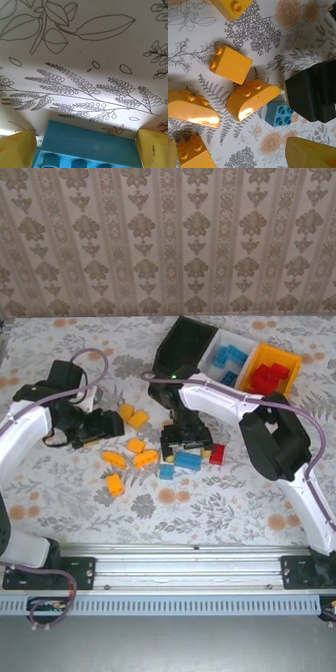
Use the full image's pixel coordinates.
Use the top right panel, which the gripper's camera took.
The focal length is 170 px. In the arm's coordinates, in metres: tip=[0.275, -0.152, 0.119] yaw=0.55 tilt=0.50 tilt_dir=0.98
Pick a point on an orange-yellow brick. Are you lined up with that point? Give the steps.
Orange-yellow brick: at (197, 158)
Going straight down, the gripper lands at: (195, 103)
Error right in the picture ~ -0.001 m
Error up in the picture ~ -0.063 m
Picture right, in the arm's axes = (cos(yaw), sin(yaw)) = (cos(0.55), sin(0.55)) = (0.853, 0.523)
Picture up, in the arm's axes = (-sin(yaw), cos(yaw)) = (-0.523, 0.853)
Move = error right * picture right + error up * picture up = -0.001 * (0.853, 0.523) + (-0.063) * (-0.523, 0.853) = (0.032, -0.054) m
Target = tip + move = (0.275, -0.152) + (0.032, -0.054) = (0.307, -0.206) m
Length of the move = sqrt(0.032**2 + (-0.054)**2) = 0.063 m
Lined up (within 0.02 m)? 0.063 >= 0.02, so no
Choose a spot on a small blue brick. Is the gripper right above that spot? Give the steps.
Small blue brick: at (280, 114)
Going straight down, the gripper lands at: (195, 103)
Error right in the picture ~ 0.118 m
Error up in the picture ~ -0.041 m
Picture right, in the arm's axes = (cos(yaw), sin(yaw)) = (cos(0.55), sin(0.55)) = (0.853, 0.523)
Picture up, in the arm's axes = (-sin(yaw), cos(yaw)) = (-0.523, 0.853)
Move = error right * picture right + error up * picture up = 0.118 * (0.853, 0.523) + (-0.041) * (-0.523, 0.853) = (0.122, 0.027) m
Target = tip + move = (0.275, -0.152) + (0.122, 0.027) = (0.397, -0.125) m
Length of the move = sqrt(0.122**2 + 0.027**2) = 0.125 m
Lined up (within 0.02 m)? 0.125 >= 0.02, so no
